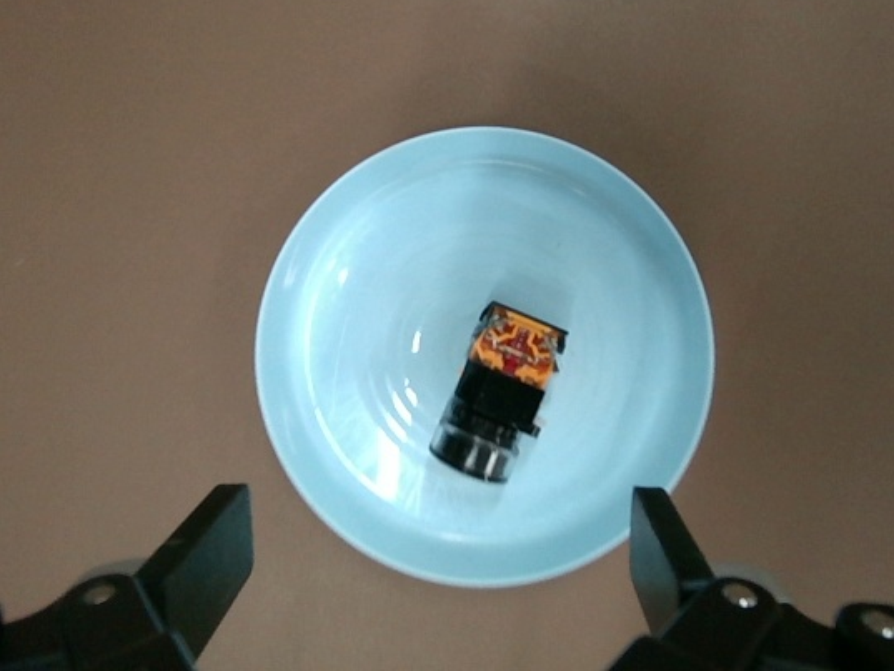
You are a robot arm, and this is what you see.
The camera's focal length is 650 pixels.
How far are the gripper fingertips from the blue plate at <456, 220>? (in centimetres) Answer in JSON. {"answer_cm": 14.0}
